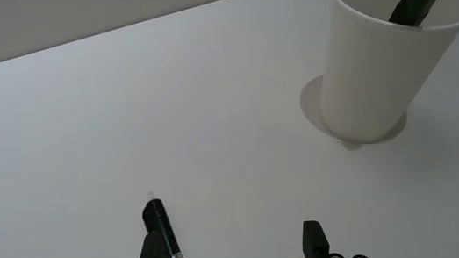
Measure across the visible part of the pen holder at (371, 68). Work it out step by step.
Actual size ~ 8.0 cm
Opposite edges: (331, 12), (426, 80)
Apparent size = sqrt((426 - 331)**2 + (80 - 12)**2) = 117 px
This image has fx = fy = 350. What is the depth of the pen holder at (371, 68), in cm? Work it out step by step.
Depth = focal length * actual size / apparent size = 350 * 8.0 / 117 = 23.9 cm
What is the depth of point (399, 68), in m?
0.216
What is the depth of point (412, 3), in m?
0.181
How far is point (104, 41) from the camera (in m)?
0.375
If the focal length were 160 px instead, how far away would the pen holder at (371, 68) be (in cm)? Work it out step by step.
Depth = focal length * actual size / apparent size = 160 * 8.0 / 117 = 10.9 cm
